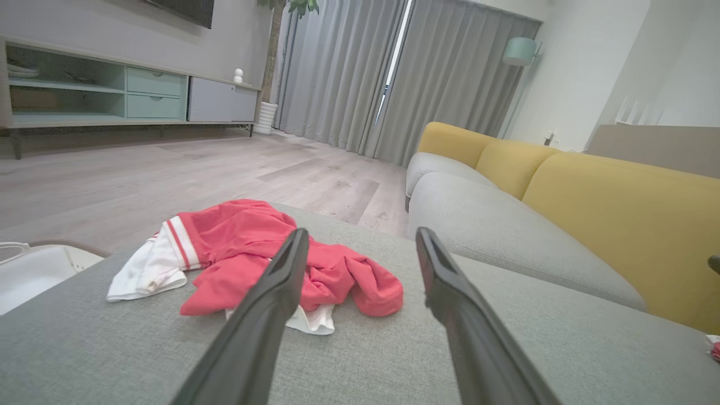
Tell me how far it is between point (191, 117) and the garment at (224, 235). Answer in a sentence.
=> Going straight from point (191, 117) to the garment at (224, 235) covers 210 cm.
What's the spatial distance between point (538, 317) and point (504, 103)? Answer in a sentence.
=> A string stretched from point (538, 317) to point (504, 103) would measure 362 cm.
Distance of the garment at (224, 235) from the lens? Answer in a sentence.
=> The garment at (224, 235) is at a depth of 30 cm.
what depth is point (191, 117) at
Answer in a sentence.
=> Looking through the camera, point (191, 117) is about 196 cm away.
How far off is point (345, 52) from whoever took this picture? Answer in a sentence.
=> From the lens, point (345, 52) is about 340 cm away.
is point (504, 103) more distant from the lens than point (547, 113)
(yes/no)
=> yes
